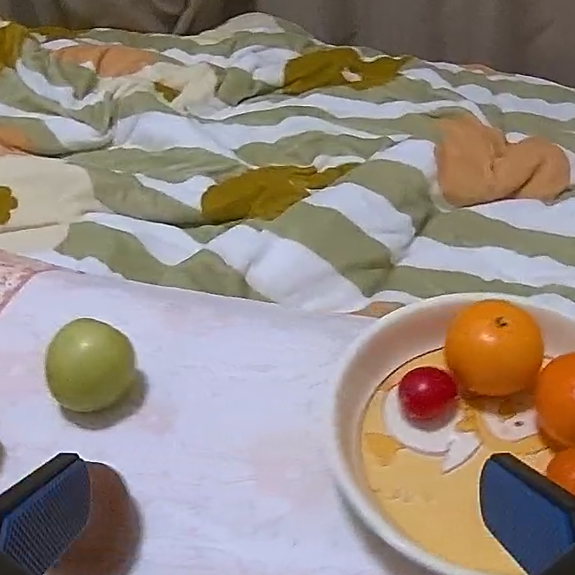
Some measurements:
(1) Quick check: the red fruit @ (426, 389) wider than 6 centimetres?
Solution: no
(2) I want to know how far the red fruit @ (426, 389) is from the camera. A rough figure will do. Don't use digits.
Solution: thirty-six centimetres
